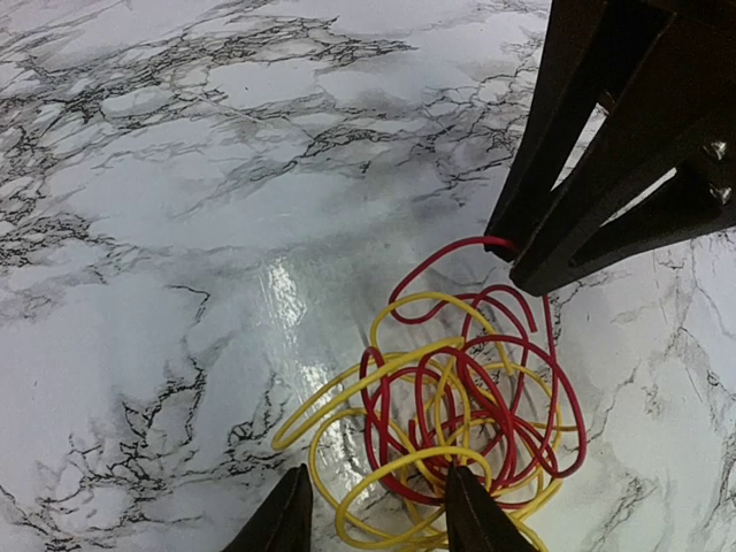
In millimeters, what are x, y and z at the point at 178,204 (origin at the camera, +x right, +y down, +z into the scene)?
(-76, -31, 136)

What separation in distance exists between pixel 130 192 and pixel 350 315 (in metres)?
0.103

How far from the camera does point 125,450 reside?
0.097m

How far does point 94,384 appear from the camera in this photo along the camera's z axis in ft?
0.338

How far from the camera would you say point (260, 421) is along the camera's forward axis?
0.365 ft

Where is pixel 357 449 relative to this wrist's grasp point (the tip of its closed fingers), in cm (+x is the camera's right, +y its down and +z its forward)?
(-0.7, -0.2, 2.1)

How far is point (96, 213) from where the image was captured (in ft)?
0.418

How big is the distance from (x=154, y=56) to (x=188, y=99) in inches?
2.08

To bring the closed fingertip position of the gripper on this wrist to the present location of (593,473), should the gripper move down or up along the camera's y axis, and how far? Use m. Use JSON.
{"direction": "down", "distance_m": 0.020}

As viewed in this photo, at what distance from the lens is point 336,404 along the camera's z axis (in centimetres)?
11.6

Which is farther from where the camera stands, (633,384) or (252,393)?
(633,384)

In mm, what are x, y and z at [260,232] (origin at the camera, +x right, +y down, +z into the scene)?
(-42, -19, 138)

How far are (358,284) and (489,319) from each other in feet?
0.166

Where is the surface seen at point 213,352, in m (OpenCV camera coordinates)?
(-0.052, 0.022, 0.117)

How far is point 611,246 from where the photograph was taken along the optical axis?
3.59 inches

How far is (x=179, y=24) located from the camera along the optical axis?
0.187 metres

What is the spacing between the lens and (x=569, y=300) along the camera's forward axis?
0.502 ft

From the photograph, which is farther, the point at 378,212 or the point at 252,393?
the point at 378,212

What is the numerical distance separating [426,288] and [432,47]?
17.1 cm

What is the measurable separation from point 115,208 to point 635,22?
18.3 centimetres

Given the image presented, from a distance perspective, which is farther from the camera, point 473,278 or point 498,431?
point 473,278

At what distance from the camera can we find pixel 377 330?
131mm

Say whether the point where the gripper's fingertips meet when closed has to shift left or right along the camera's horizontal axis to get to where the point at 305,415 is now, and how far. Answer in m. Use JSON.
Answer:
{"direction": "left", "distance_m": 0.023}

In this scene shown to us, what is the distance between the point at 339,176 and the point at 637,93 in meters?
0.117

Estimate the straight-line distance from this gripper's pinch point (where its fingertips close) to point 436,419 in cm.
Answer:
3.1
